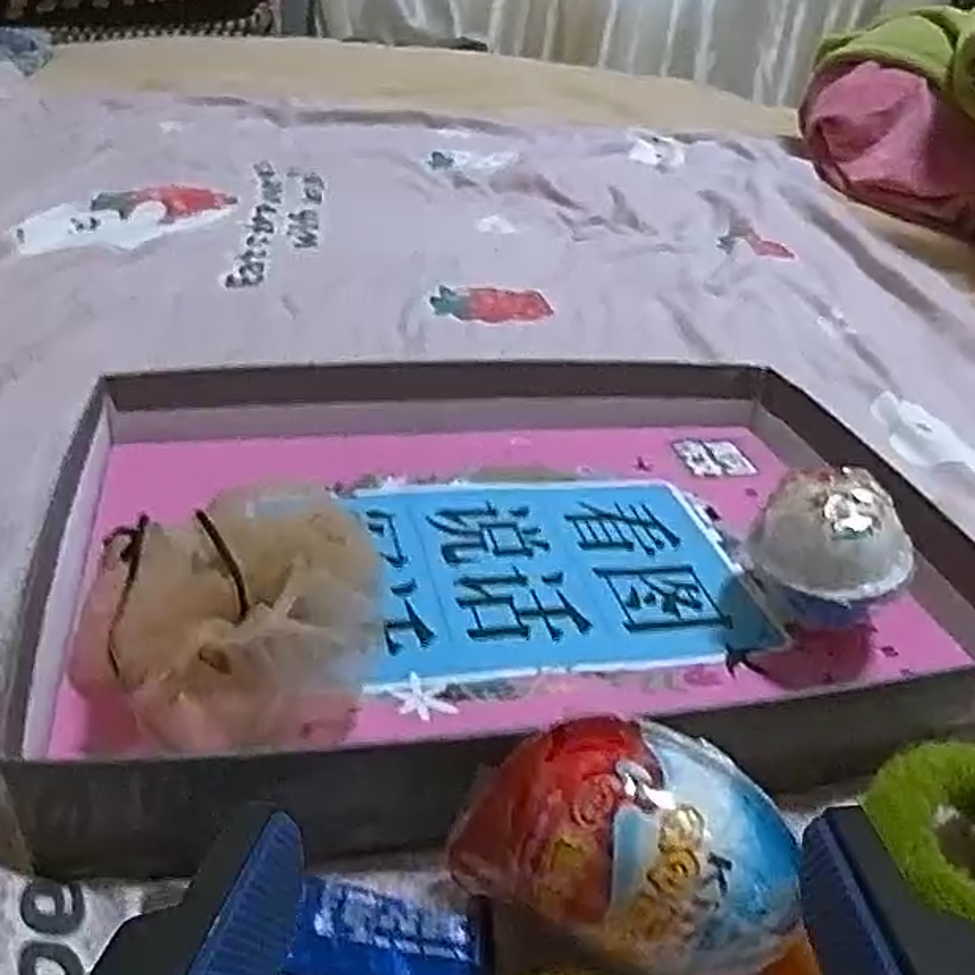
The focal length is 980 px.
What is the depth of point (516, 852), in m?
0.194
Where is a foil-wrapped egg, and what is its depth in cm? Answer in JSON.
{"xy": [633, 869], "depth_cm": 18.4}
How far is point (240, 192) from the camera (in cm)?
65.1
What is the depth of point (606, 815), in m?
0.188
